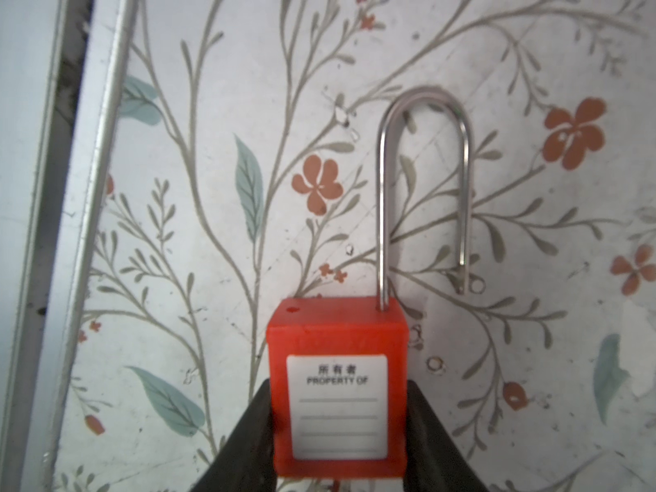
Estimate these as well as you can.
Q: checking depth order, the metal rail at (90, 213) or the spot at pixel (422, 458) nearer the camera?
A: Pretty sure it's the spot at pixel (422, 458).
Q: How long would a straight line from the metal rail at (90, 213) to the red padlock at (338, 340) be in centimetres?
A: 9.0 centimetres
Q: Let me know the depth of the red padlock at (338, 340). In centimetres, please.
A: Around 7.4 centimetres.
